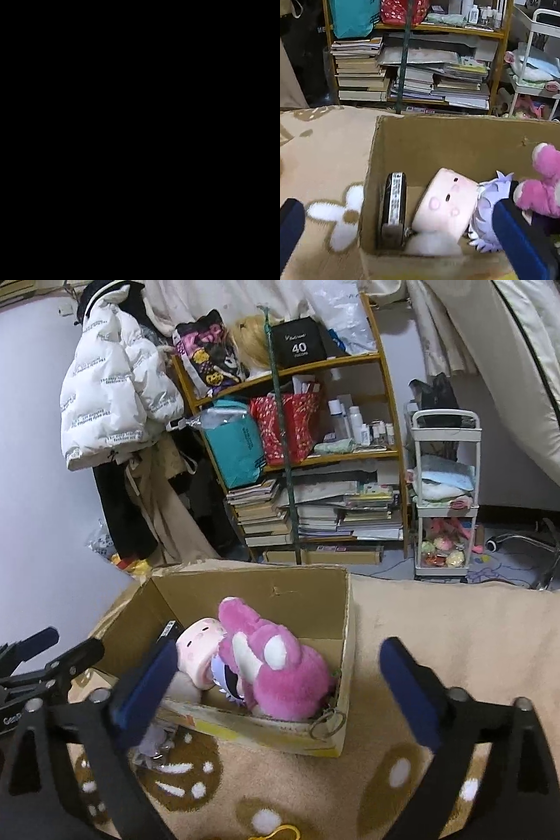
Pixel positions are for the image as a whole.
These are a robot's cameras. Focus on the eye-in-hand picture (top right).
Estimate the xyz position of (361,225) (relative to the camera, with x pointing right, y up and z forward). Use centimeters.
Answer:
(-3.6, -5.4, 14.5)

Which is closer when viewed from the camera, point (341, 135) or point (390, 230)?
point (390, 230)

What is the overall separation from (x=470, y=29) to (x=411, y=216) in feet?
2.544

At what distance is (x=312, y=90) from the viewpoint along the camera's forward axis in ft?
3.427

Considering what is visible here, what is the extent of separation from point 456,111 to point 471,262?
98.7cm

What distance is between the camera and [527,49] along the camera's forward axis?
0.720 meters

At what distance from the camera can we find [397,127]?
0.820ft

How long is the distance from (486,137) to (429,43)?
785mm

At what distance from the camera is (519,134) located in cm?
26.6

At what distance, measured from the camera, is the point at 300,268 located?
8.46 inches

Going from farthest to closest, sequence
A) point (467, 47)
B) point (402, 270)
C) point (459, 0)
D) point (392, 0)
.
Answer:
point (467, 47), point (459, 0), point (392, 0), point (402, 270)

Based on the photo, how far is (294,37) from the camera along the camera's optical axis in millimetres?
875

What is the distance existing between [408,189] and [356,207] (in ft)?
0.221

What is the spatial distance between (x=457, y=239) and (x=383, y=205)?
80 mm

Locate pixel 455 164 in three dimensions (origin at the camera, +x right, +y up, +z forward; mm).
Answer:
(42, -29, 288)

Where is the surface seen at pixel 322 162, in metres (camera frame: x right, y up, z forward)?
(-0.140, -0.032, 0.337)

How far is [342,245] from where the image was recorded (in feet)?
0.800

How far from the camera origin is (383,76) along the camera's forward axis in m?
0.968

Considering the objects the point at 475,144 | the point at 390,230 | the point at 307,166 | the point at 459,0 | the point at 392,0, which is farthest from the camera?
the point at 459,0

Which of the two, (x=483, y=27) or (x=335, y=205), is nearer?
(x=335, y=205)

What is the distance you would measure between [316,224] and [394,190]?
10.7cm

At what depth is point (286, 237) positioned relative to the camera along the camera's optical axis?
8.4 centimetres

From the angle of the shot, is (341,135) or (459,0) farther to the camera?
(459,0)
